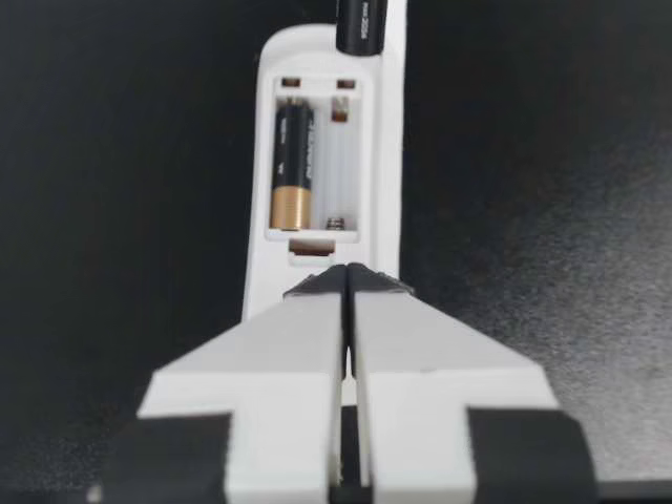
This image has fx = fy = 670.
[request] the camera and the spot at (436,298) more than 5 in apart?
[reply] Yep
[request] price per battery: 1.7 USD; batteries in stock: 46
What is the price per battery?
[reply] Each battery costs 1.7 USD.
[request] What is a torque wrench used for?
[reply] It is used to tighten a bolt or nut to a set torque.
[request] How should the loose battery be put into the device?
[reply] Hold it by its sides, match its ends to the contacts, and press it gently against the spring until it drops into place.
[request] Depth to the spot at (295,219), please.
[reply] Looks like 9.0 in.
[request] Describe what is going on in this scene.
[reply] A white handheld device lies on a dark surface with its battery compartment open. One slot holds a battery and the other is empty, while another dark cylinder that looks like a battery is at the top of the view. The white jaws of a gripper reach in from the bottom.
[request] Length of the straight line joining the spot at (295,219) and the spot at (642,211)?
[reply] About 5.3 in apart.
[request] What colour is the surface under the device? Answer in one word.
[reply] Black
